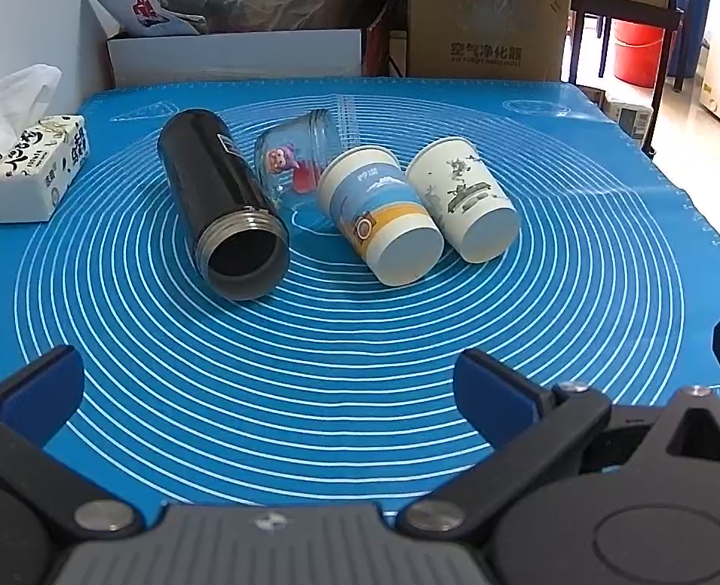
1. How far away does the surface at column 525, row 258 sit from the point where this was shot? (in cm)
42 cm
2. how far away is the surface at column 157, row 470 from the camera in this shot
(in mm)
271 mm
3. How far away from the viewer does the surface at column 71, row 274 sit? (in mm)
389 mm
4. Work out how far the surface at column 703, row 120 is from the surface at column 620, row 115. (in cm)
151 cm
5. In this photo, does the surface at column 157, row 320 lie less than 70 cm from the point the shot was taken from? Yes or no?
Yes
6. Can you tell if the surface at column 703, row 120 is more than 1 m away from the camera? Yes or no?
Yes
